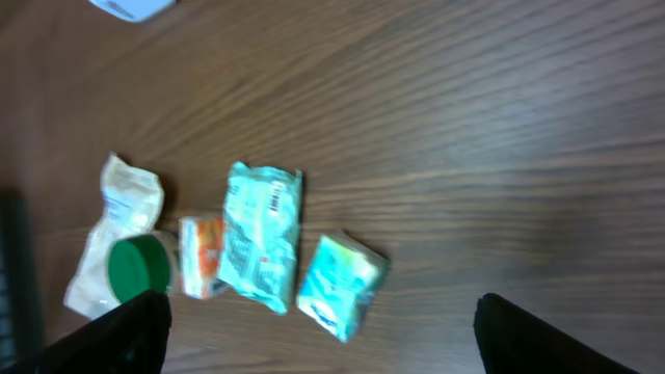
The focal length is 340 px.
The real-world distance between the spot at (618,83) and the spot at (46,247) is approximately 30.5 inches.
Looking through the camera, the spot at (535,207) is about 8.7 inches away.
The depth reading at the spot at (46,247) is 22.6 inches.
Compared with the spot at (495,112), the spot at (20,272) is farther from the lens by 13.8 inches.
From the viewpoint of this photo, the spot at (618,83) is 7.7 inches away.
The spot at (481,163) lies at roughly 9.2 inches from the camera.
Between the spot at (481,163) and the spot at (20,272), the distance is 29.4 inches.
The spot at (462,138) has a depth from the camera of 9.4 inches.
